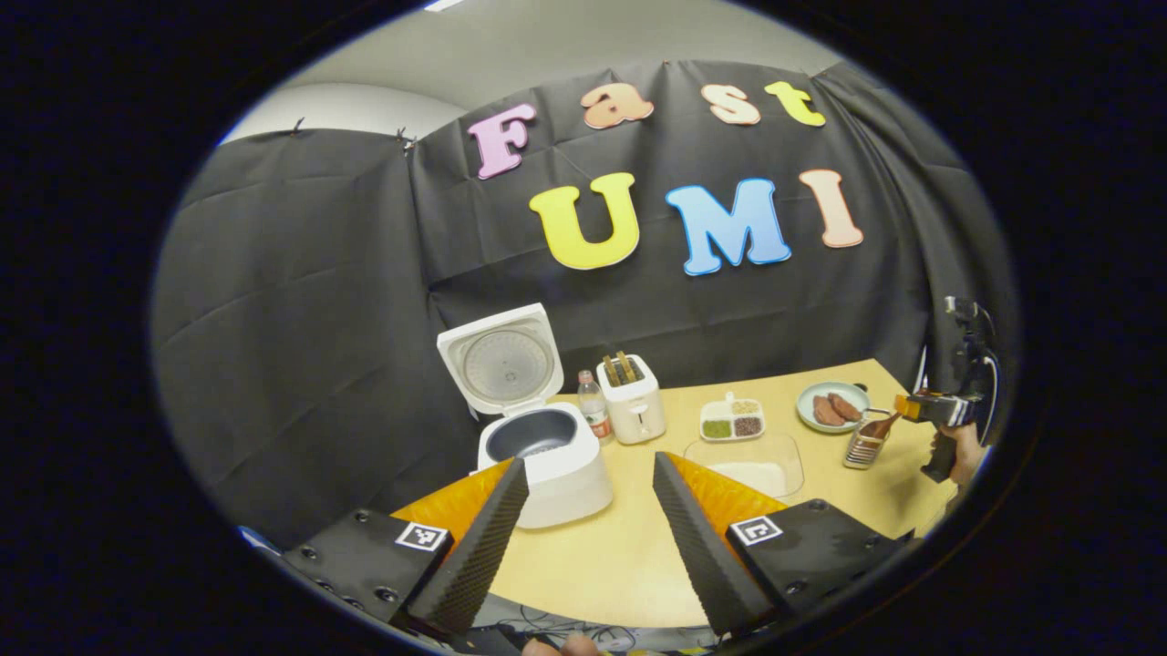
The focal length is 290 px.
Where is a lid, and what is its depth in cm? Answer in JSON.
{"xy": [500, 356], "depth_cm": 64.3}
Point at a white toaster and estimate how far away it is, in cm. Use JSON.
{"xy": [634, 399], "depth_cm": 65.4}
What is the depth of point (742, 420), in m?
0.635
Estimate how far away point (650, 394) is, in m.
0.656
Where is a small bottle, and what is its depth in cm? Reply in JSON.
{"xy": [593, 406], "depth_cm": 69.0}
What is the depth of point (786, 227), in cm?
70.0
